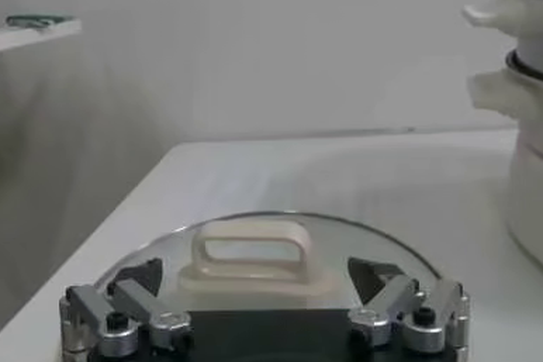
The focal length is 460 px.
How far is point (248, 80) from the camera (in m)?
0.695
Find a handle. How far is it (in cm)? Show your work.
Pixel: (251, 231)
Endpoints: (192, 246), (310, 253)
Size in the image = √((310 − 192)² + (253 − 246)²) = 118 px
Actual size ≈ 8.5 cm
Depth = focal length × actual size ÷ size in the image = 460 × 8.5 ÷ 118 = 33.1 cm
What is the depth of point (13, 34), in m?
0.485
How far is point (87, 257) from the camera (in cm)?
44.1
